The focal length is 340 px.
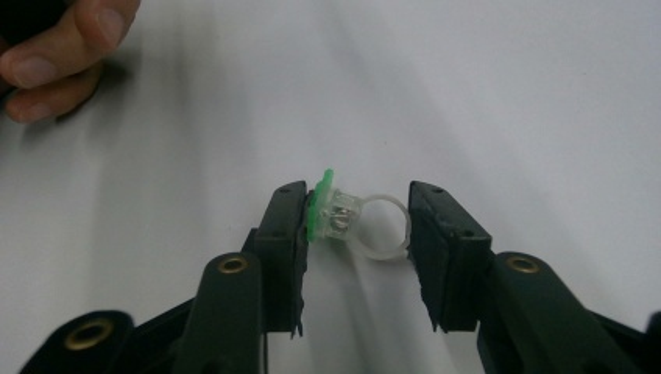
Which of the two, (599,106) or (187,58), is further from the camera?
(187,58)

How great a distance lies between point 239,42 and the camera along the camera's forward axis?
0.17m

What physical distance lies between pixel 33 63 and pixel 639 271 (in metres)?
0.21

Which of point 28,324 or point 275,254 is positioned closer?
point 275,254

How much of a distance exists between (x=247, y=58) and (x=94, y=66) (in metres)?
0.07

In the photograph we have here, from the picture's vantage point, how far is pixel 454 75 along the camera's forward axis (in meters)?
0.16

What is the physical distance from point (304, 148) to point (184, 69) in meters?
0.08

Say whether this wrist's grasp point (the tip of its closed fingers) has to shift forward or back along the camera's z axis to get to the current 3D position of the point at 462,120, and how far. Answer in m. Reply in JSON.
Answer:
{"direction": "forward", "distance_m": 0.029}

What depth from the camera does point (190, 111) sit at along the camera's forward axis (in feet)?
0.48

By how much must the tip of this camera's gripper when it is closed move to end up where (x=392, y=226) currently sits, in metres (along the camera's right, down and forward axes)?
(0.013, 0.007, 0.004)

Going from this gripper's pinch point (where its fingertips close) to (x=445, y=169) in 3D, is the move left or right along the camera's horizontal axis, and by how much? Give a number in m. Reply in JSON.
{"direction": "right", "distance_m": 0.035}

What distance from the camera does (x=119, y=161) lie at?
5.23 inches

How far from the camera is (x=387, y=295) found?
0.10 m

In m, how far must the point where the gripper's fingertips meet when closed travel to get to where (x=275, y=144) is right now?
0.04

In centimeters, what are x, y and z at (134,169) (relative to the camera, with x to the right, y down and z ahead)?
(-7.6, -0.7, 13.1)

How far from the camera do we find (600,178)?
0.412ft

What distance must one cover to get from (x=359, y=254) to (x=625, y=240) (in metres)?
0.09

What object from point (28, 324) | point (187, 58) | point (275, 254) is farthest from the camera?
point (187, 58)

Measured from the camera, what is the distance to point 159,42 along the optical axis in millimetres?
172

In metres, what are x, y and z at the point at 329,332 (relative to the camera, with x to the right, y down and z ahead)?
(0.000, 0.043, 0.099)

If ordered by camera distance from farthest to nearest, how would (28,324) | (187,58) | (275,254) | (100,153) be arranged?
(187,58), (100,153), (28,324), (275,254)

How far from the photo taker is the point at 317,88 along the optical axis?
6.01 inches

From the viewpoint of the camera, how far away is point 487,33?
0.564 ft

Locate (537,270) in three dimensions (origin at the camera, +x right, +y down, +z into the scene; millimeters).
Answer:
(37, 15, 60)

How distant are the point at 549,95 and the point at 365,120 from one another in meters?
0.08

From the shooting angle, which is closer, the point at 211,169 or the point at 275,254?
the point at 275,254

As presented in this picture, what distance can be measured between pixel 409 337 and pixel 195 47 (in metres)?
0.16
